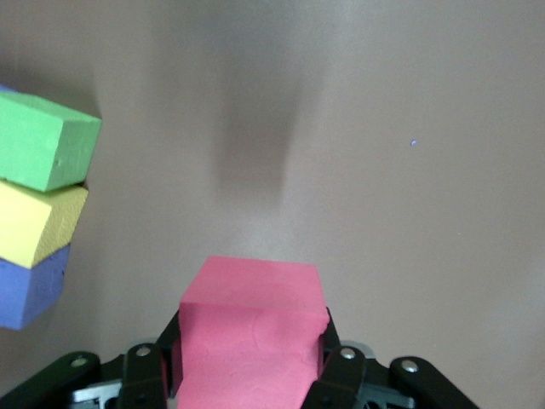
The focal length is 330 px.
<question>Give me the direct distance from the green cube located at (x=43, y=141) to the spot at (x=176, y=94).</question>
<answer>11.1 cm.</answer>
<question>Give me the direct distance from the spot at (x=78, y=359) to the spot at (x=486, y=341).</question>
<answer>41.9 cm.</answer>
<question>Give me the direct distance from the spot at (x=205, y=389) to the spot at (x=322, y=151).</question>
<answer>23.3 cm.</answer>
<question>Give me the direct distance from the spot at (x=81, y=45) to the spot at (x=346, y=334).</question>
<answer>38.0 cm.</answer>
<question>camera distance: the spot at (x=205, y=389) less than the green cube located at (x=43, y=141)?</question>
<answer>Yep.</answer>
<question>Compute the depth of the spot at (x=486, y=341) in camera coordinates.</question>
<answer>37.4 cm.</answer>
